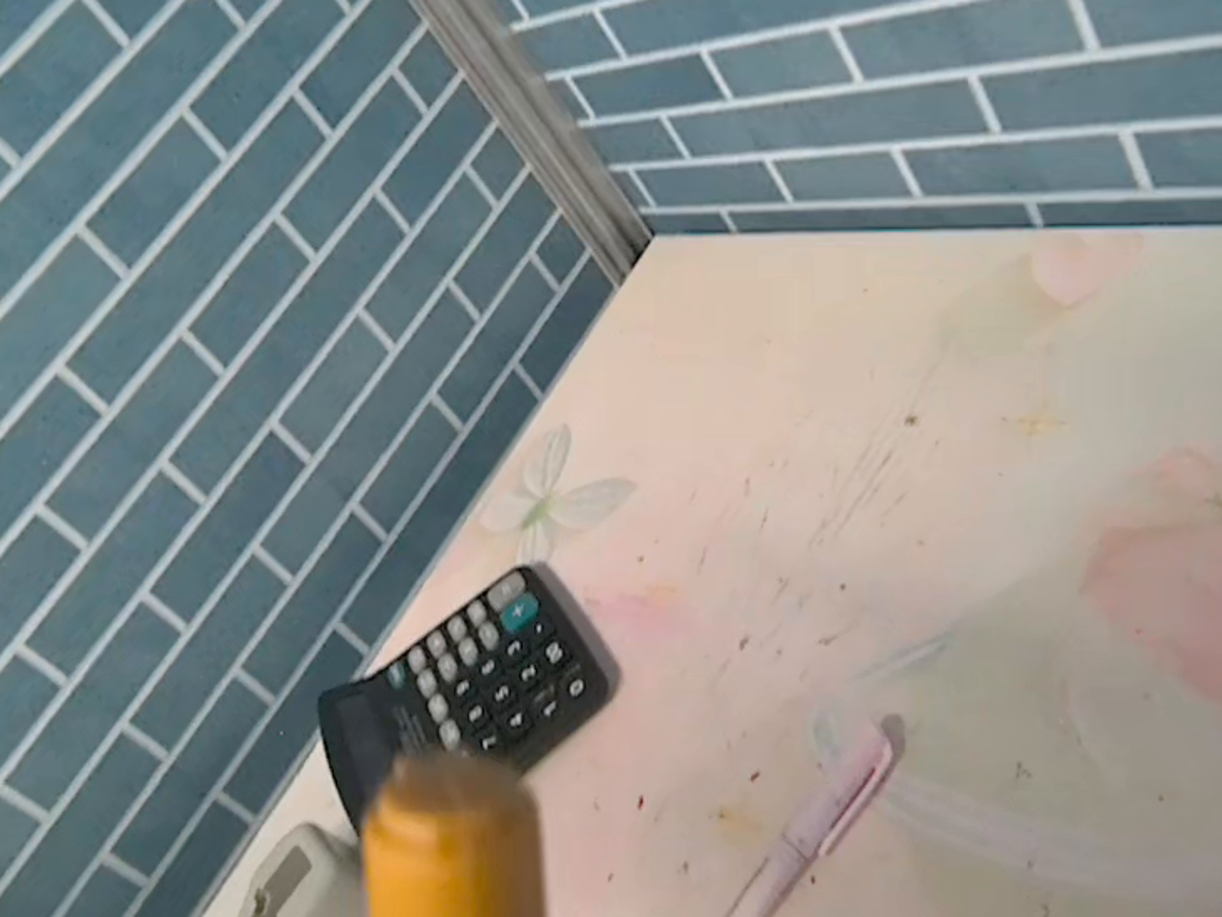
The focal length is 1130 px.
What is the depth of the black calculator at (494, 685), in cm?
58.7
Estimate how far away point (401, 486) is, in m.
0.786
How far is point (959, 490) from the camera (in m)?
0.522
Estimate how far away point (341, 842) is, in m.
0.571
